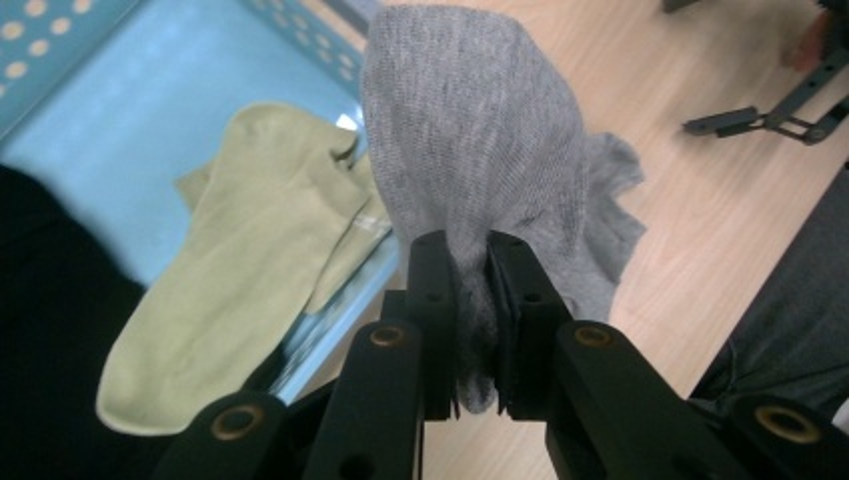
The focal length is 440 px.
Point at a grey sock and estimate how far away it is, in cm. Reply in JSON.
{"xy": [477, 151], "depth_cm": 11.6}
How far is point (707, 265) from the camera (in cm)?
29.7
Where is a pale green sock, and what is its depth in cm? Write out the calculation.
Pixel: (249, 249)
Edge pixels: (158, 434), (322, 120)
Size in the image = sqrt((322 - 158)^2 + (434 - 120)^2) = 354 px
Actual size ≈ 18.3 cm
Depth = focal length * actual size / size in the image = 440 * 18.3 / 354 = 22.7 cm
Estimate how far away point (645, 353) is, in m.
0.288
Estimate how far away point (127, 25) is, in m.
0.239
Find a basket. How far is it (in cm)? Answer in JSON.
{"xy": [111, 111], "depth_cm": 23.8}
